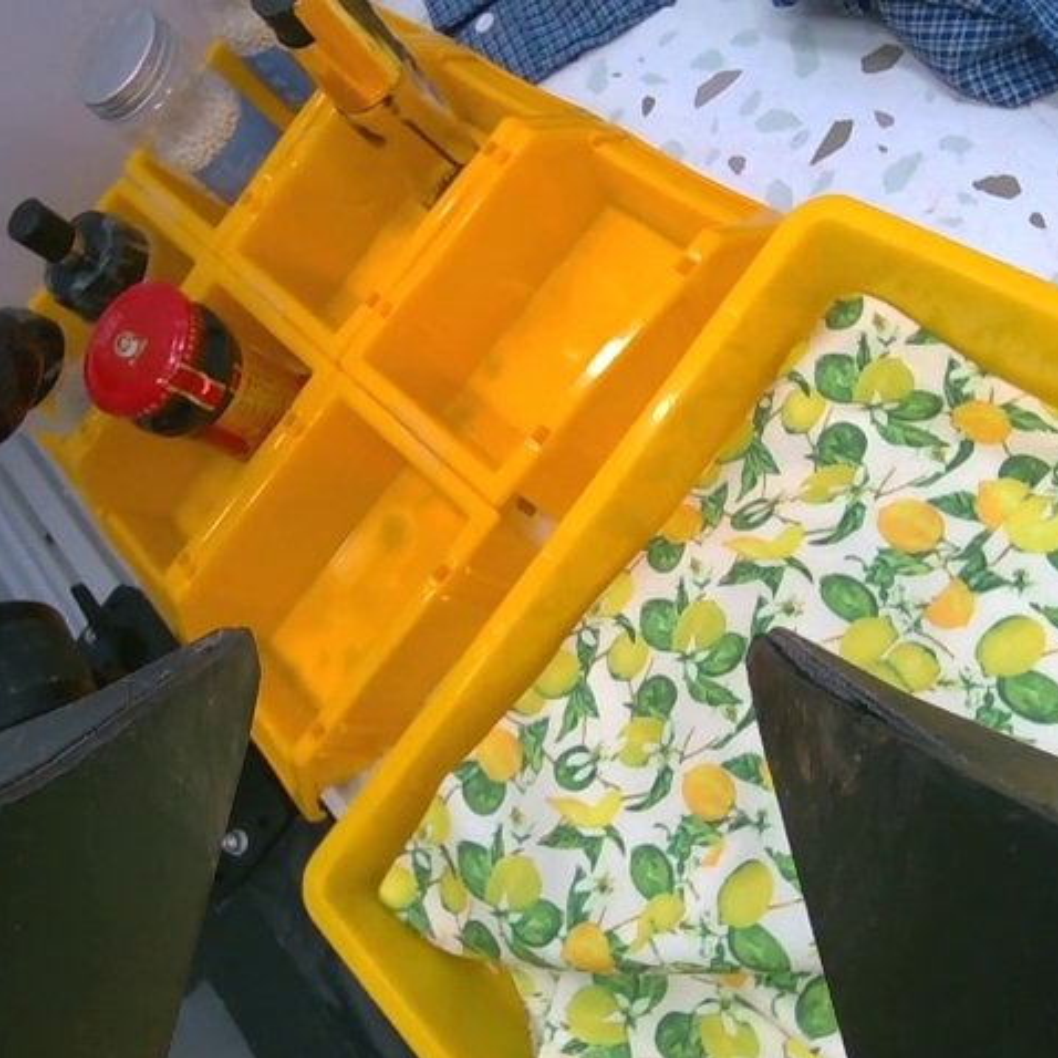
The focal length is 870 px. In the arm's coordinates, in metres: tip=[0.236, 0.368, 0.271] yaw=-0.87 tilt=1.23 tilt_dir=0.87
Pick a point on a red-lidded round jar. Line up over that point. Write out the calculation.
Red-lidded round jar: pixel (167, 366)
Where the gripper would land: (755, 747)
Offset right in the picture ~ -0.215 m
Offset up in the picture ~ 0.163 m
Picture right, in the arm's axes = (cos(yaw), sin(yaw)) = (cos(-0.87), sin(-0.87)) = (0.645, -0.764)
Picture up, in the arm's axes = (-sin(yaw), cos(yaw)) = (0.764, 0.645)
Move = offset right * picture right + offset up * picture up = -0.215 * (0.645, -0.764) + 0.163 * (0.764, 0.645) = (-0.014, 0.269) m
Goal = tip + move = (0.236, 0.368) + (-0.014, 0.269) = (0.222, 0.637) m
Length of the move = sqrt((-0.014)**2 + 0.269**2) = 0.269 m
Lined up to begin with (within 0.02 m)? 0.269 >= 0.02, so no
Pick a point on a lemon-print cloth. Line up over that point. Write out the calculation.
Lemon-print cloth: pixel (983, 547)
Where the gripper would land: (755, 747)
Offset right in the picture ~ 0.091 m
Offset up in the picture ~ 0.070 m
Picture right, in the arm's axes = (cos(yaw), sin(yaw)) = (cos(-0.87), sin(-0.87)) = (0.645, -0.764)
Picture up, in the arm's axes = (-sin(yaw), cos(yaw)) = (0.764, 0.645)
Move = offset right * picture right + offset up * picture up = 0.091 * (0.645, -0.764) + 0.070 * (0.764, 0.645) = (0.112, -0.024) m
Goal = tip + move = (0.236, 0.368) + (0.112, -0.024) = (0.348, 0.344) m
Length of the move = sqrt(0.112**2 + (-0.024)**2) = 0.115 m
Lined up to begin with (within 0.02 m)? 0.115 >= 0.02, so no
